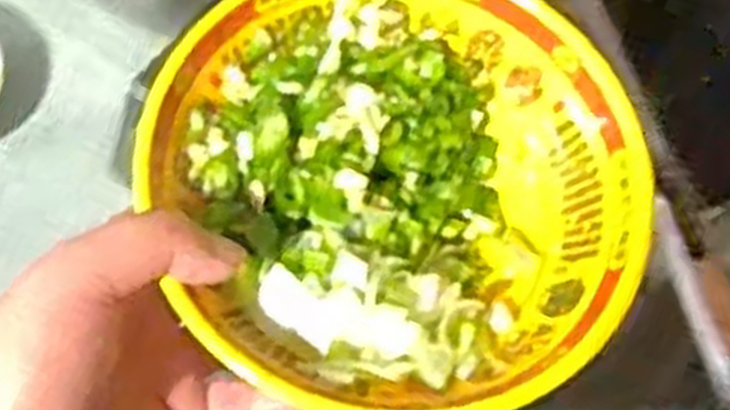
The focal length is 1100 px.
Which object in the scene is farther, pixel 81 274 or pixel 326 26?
pixel 326 26

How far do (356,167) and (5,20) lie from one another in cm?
45.1

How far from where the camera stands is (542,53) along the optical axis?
412 mm

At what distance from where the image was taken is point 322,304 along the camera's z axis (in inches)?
14.71

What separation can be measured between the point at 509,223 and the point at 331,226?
2.85 inches

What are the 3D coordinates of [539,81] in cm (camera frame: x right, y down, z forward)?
(6.6, -4.6, 41.5)

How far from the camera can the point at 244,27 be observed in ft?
1.305

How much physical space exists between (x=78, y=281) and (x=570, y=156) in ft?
0.612

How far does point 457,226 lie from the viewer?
421 mm

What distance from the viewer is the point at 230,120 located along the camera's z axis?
0.396m

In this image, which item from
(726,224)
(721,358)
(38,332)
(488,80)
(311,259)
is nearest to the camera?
(38,332)

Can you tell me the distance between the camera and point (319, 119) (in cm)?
39.4

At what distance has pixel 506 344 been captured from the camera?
1.257 ft

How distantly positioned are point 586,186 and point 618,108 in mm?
30

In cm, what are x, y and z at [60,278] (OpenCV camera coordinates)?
(-9.0, 2.2, 32.0)

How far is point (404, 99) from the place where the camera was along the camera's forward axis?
40.9 cm

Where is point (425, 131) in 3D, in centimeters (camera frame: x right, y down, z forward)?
(2.3, -2.8, 41.4)

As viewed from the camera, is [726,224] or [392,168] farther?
[726,224]

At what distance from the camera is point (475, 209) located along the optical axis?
42.4cm

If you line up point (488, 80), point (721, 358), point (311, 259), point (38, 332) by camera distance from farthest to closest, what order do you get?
point (721, 358) > point (488, 80) > point (311, 259) > point (38, 332)

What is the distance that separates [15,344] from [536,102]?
0.210 metres

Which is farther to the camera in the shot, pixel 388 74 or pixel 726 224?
pixel 726 224

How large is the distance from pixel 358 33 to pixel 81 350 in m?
0.162
